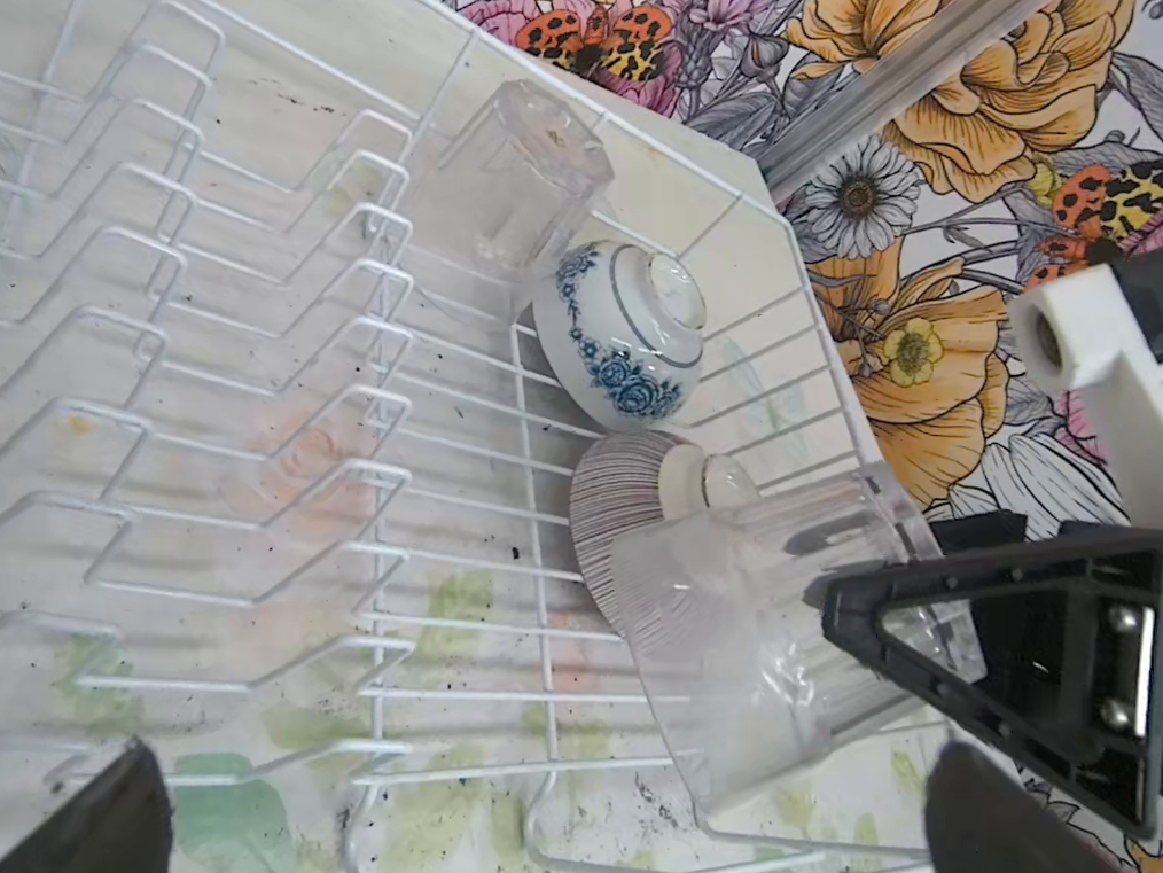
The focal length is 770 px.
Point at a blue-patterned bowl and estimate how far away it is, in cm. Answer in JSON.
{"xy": [624, 338], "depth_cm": 41.0}
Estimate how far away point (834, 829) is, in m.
0.446
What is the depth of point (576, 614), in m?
0.391
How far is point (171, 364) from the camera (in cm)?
30.7
